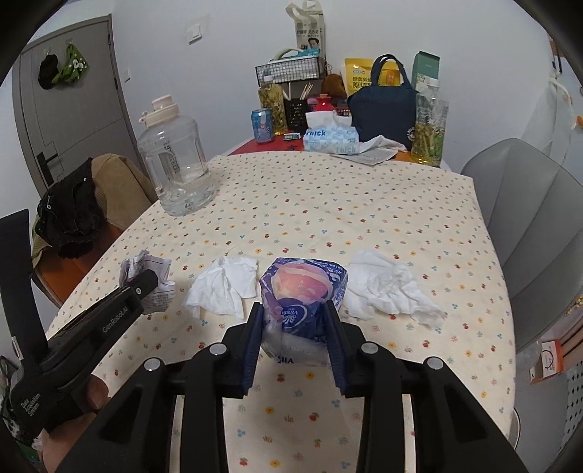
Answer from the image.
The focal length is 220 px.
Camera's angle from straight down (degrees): 50
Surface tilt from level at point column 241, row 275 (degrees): 18
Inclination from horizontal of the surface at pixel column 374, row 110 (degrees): 82
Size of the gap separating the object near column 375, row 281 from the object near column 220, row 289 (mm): 94
